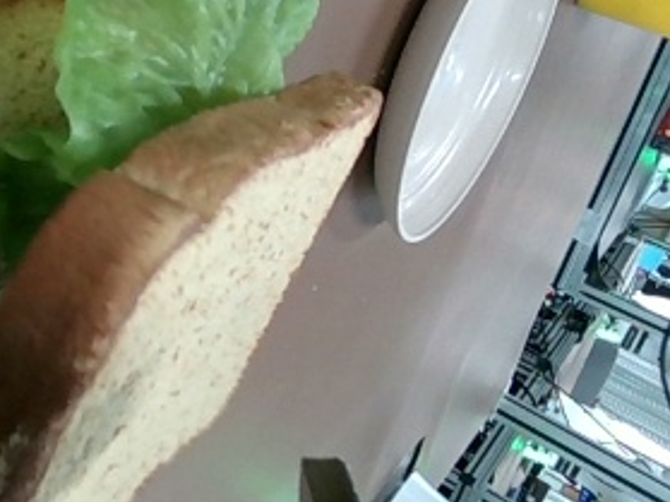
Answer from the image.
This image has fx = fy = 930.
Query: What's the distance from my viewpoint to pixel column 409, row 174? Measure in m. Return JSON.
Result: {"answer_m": 0.559}
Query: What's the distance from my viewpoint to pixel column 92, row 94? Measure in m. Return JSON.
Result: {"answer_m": 0.181}
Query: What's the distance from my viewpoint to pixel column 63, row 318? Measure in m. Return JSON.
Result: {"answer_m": 0.146}
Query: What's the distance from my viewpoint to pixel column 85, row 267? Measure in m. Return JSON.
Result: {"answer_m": 0.151}
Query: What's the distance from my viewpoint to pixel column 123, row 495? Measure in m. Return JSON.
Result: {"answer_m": 0.204}
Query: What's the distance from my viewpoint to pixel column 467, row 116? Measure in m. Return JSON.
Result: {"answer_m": 0.605}
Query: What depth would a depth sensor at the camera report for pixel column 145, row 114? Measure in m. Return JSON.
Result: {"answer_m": 0.190}
